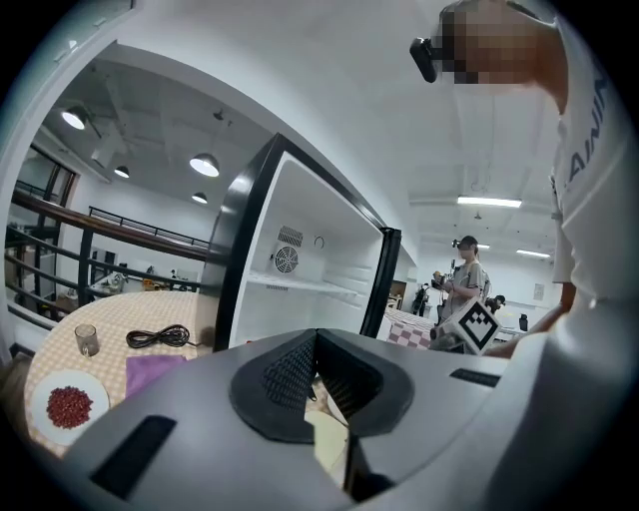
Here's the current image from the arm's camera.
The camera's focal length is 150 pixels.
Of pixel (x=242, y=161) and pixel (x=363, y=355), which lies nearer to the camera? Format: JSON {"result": "pixel (x=363, y=355)"}
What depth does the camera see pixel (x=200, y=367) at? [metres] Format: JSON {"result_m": 0.05}
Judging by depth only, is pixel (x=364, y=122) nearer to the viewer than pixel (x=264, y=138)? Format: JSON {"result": true}
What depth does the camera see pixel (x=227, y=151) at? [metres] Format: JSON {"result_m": 2.58}
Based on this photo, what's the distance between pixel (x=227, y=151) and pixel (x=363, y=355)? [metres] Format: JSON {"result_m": 3.94}
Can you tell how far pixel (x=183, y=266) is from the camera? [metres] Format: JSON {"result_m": 3.76}
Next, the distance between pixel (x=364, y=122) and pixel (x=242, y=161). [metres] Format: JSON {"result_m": 2.67}
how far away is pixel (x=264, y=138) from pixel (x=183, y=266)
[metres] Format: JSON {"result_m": 4.29}
